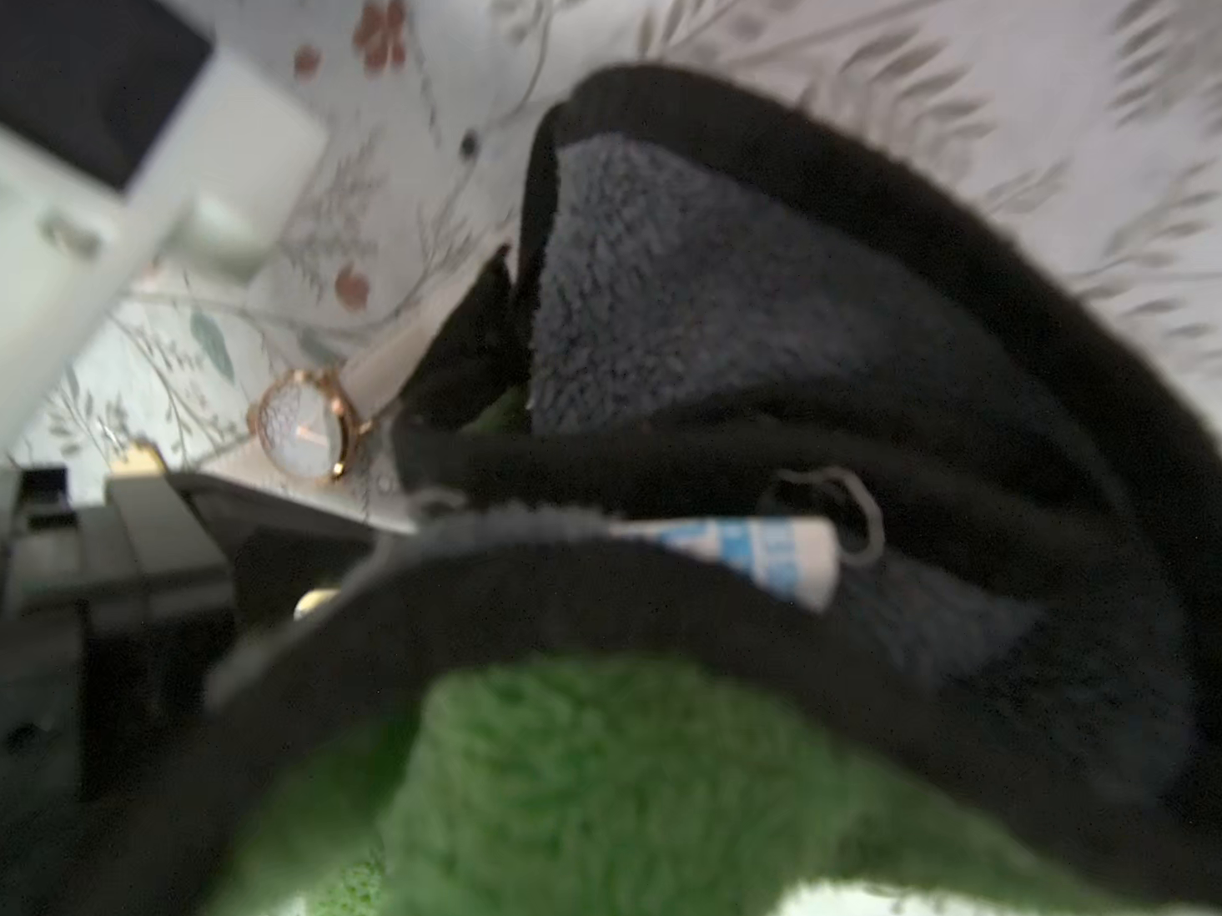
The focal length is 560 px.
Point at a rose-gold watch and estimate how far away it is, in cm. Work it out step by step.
Pixel: (306, 430)
Endpoints: (278, 380), (343, 476)
Apparent span = sqrt((343 - 278)^2 + (476 - 380)^2) = 116 px
True span: about 3.4 cm
Depth = focal length * true span / apparent span = 560 * 3.4 / 116 = 16.4 cm
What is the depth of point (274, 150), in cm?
9.4
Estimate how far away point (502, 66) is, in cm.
13.6
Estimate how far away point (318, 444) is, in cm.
17.0
